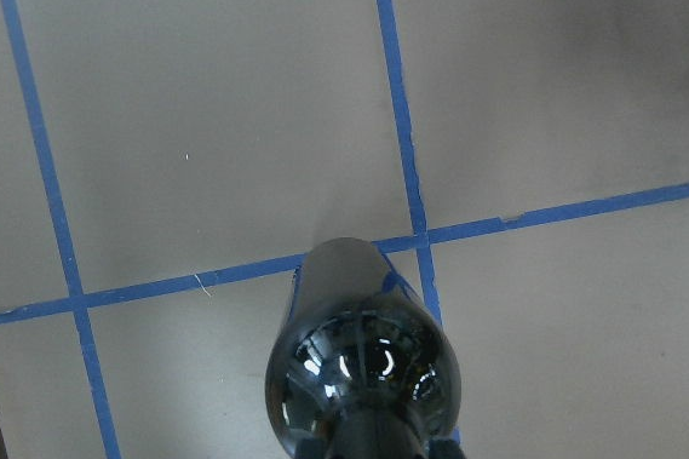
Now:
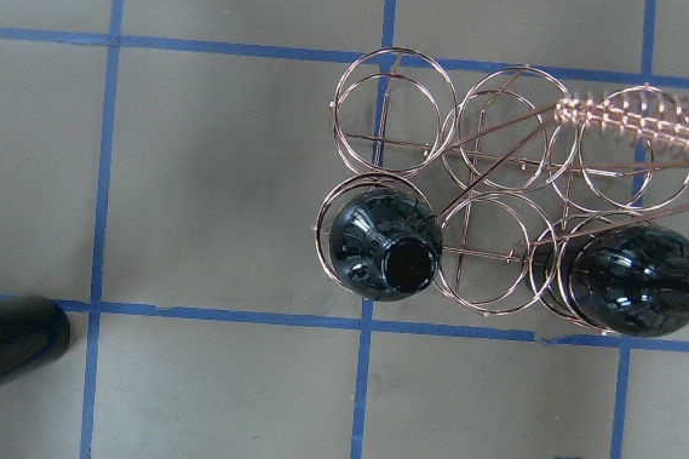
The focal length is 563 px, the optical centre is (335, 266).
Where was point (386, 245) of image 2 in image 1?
out of view
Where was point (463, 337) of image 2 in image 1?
out of view
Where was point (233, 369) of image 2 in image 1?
[617, 275]
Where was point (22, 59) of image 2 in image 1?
out of view
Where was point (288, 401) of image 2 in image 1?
out of view
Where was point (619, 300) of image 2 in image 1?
out of view
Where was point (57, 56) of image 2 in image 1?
out of view
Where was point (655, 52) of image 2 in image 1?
out of view
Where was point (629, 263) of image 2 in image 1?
out of view
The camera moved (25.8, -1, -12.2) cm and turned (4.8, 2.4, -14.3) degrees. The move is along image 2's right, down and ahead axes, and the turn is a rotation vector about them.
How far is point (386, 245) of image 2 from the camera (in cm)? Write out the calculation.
Same point in image 1: out of view, so can't triangulate
Estimated depth ~ 25.7 cm
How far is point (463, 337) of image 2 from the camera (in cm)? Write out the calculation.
Same point in image 1: out of view, so can't triangulate
Estimated depth ~ 51.2 cm
